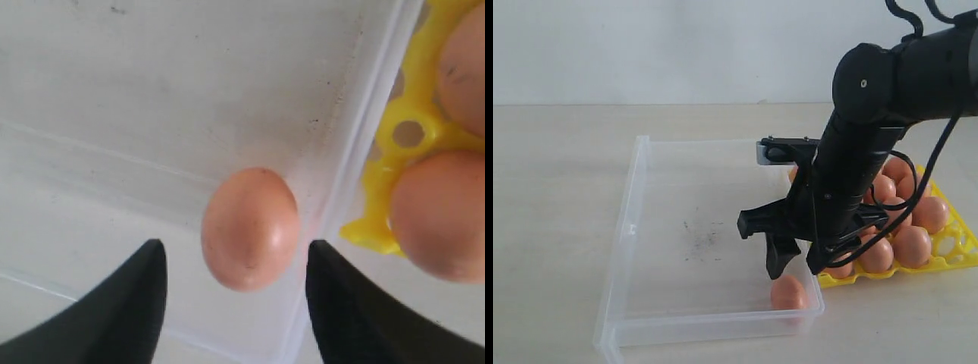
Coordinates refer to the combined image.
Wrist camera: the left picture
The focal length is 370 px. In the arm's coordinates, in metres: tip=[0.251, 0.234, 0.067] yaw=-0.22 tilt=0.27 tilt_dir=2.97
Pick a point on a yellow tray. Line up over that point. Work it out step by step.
Yellow tray: at (378, 190)
Going straight down, the gripper lands at: (256, 227)
Gap right in the image ≈ 0.042 m
Gap up in the image ≈ 0.018 m
Image right, in the arm's axes = (cos(yaw), sin(yaw)) = (cos(-0.22), sin(-0.22)) = (0.976, -0.218)
Image up, in the arm's axes = (-sin(yaw), cos(yaw)) = (0.218, 0.976)
Move = gap right * image right + gap up * image up = 0.042 * (0.976, -0.218) + 0.018 * (0.218, 0.976) = (0.045, 0.008) m
New position = tip + move = (0.251, 0.234) + (0.045, 0.008) = (0.296, 0.242) m
Length of the move = sqrt(0.045^2 + 0.008^2) = 0.046 m
Lined up before the move (within 0.02 m)? 0.046 >= 0.02, so no
